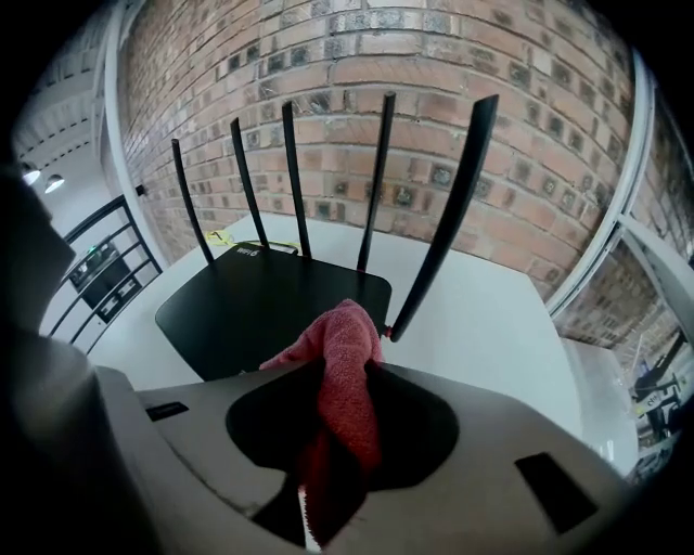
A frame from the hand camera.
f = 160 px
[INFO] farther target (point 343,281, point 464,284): Point 464,284.
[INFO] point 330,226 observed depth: 15.5 inches.
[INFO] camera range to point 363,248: 7.5 inches.
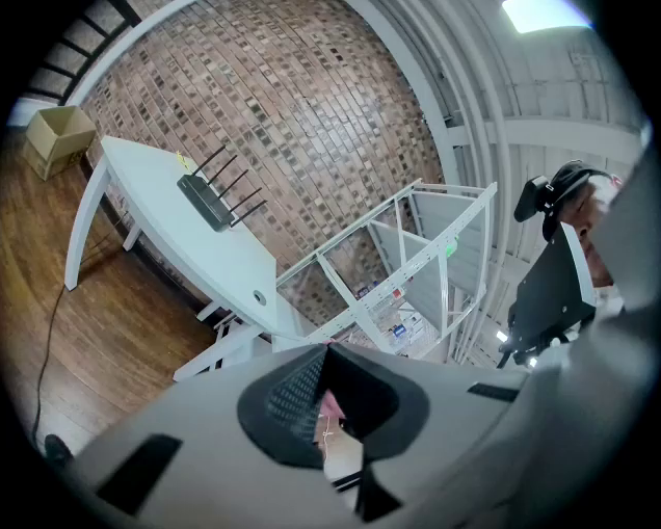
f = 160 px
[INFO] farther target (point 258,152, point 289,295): Point 289,295.
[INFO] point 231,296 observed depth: 16.1 inches.
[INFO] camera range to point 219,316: 41.9 inches.
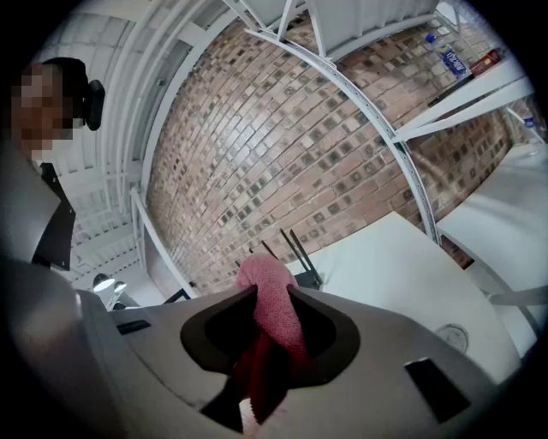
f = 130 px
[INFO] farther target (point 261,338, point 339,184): Point 339,184.
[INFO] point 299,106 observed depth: 18.1 inches.
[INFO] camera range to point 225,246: 37.0 inches.
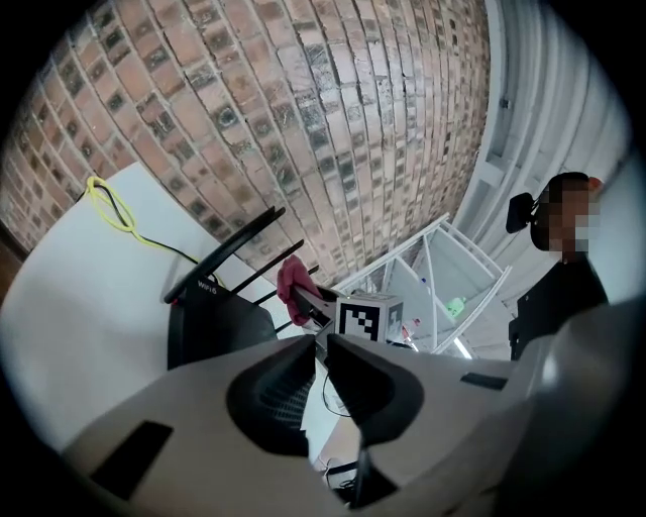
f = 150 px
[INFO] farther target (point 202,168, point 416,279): Point 416,279.
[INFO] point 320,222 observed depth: 22.0 inches.
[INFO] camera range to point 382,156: 18.2 inches.
